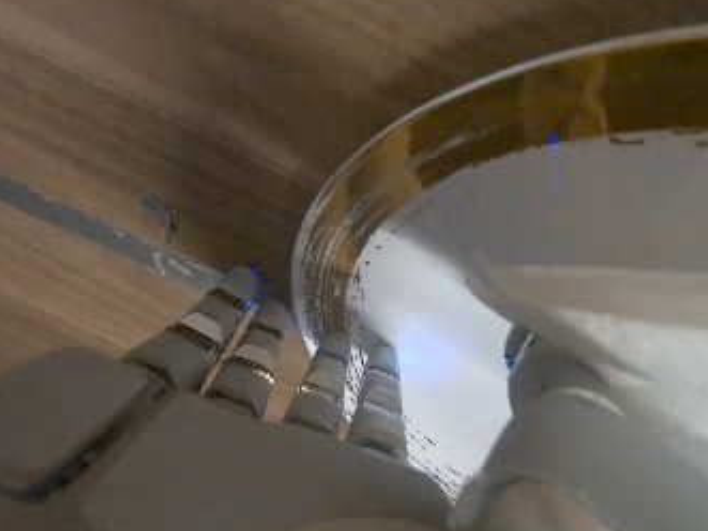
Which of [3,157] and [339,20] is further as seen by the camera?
[3,157]

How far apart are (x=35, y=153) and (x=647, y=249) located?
190 mm

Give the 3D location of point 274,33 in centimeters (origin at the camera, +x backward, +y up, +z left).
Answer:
(-12.0, 5.2, 1.9)

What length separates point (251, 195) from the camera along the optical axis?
0.505ft

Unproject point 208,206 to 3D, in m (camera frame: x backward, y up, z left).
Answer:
(-0.163, 0.018, 0.050)

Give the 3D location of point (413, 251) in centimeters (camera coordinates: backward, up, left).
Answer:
(-13.4, 0.3, -1.7)

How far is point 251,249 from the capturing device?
0.168 metres

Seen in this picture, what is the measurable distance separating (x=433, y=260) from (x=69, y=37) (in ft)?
0.377

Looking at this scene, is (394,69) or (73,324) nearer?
(394,69)

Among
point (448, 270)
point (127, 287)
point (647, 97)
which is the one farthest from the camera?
point (127, 287)

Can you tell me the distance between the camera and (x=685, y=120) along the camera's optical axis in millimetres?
98

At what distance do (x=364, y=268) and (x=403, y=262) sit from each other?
0.013 m

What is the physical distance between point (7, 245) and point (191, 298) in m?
0.086

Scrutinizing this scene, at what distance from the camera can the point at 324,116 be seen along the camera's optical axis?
0.130 meters

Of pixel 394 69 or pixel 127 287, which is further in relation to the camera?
pixel 127 287

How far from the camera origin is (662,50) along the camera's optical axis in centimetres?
9.5

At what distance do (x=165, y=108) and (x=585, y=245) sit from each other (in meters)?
0.120

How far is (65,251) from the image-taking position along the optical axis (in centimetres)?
20.0

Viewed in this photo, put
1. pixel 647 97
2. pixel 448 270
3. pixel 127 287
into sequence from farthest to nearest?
pixel 127 287
pixel 448 270
pixel 647 97

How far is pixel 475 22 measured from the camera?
0.108 m

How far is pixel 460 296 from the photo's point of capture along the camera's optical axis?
13.5cm

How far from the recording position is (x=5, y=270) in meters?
0.220
